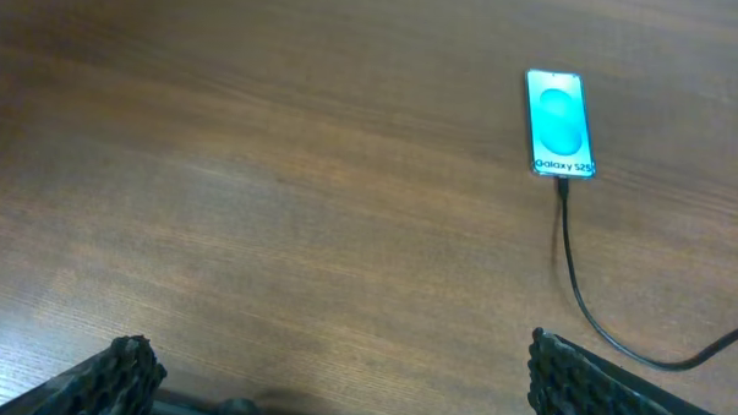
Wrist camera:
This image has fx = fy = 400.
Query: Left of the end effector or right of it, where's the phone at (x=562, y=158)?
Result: right
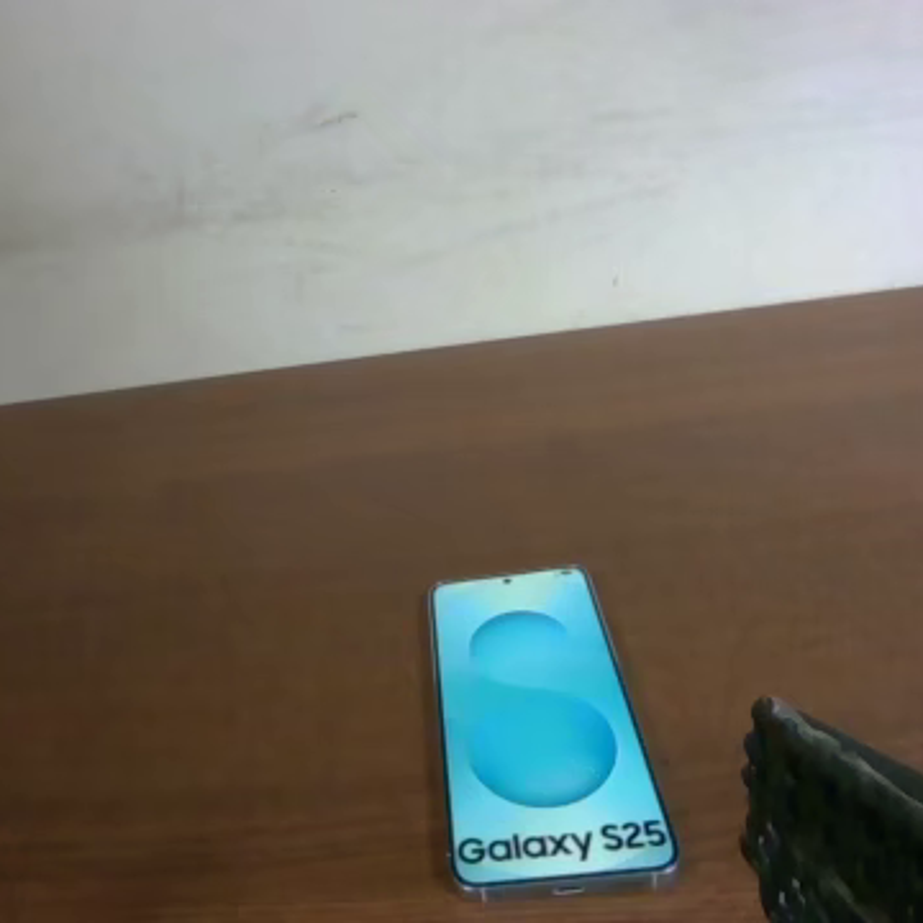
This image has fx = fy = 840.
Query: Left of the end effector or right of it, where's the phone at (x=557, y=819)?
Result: right
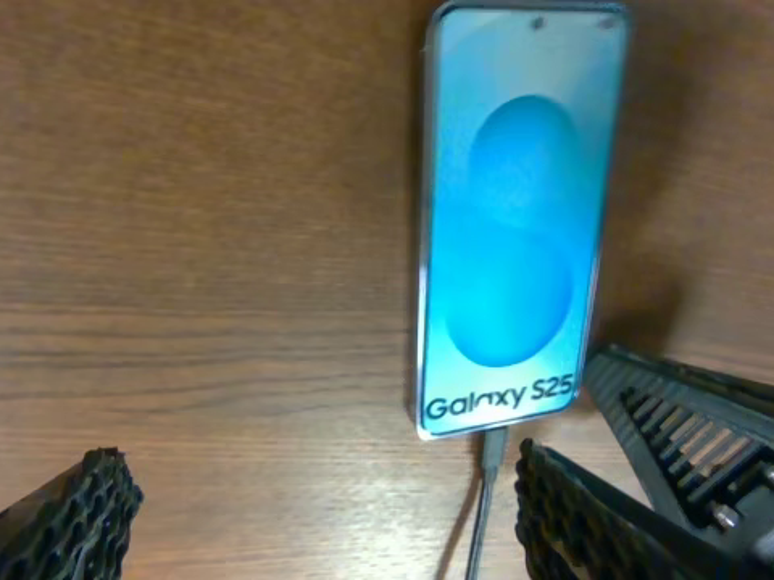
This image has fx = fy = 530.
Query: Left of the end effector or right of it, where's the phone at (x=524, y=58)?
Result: right
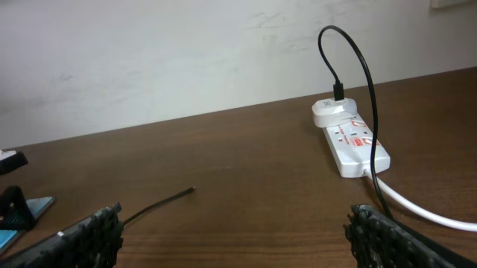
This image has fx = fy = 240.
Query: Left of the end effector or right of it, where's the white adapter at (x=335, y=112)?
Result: right
